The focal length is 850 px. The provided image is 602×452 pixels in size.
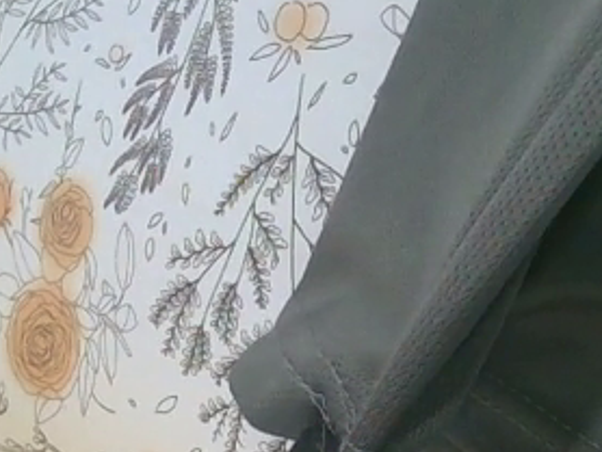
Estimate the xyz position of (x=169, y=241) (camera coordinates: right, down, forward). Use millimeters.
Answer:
(-38, 5, 255)

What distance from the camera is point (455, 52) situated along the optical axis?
18.7 centimetres

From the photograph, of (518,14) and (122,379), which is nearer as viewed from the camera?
(518,14)

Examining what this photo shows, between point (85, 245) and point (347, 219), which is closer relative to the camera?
point (347, 219)

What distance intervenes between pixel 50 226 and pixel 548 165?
18.5 cm

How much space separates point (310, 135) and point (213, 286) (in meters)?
0.052

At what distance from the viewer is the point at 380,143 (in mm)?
192

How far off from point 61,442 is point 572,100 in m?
0.203

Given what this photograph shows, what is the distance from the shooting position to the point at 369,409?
14.0cm

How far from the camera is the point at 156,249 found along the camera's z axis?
0.258m

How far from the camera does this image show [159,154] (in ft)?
0.851

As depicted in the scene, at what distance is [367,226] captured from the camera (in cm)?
18.4

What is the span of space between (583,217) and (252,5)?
0.113m

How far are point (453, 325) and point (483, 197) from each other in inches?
1.09

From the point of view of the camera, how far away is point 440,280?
15.7 cm

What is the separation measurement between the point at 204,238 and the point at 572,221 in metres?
0.110

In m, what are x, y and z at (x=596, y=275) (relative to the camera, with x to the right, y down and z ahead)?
(0.062, 0.010, 0.174)

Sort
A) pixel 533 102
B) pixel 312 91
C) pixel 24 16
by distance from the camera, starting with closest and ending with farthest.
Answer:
1. pixel 533 102
2. pixel 312 91
3. pixel 24 16

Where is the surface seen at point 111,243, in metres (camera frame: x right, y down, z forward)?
(-0.059, 0.006, 0.270)

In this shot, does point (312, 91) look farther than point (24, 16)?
No

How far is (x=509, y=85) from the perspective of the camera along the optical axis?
17.3cm

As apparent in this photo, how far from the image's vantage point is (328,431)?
0.141 meters

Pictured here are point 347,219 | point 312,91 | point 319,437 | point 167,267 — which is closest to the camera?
point 319,437
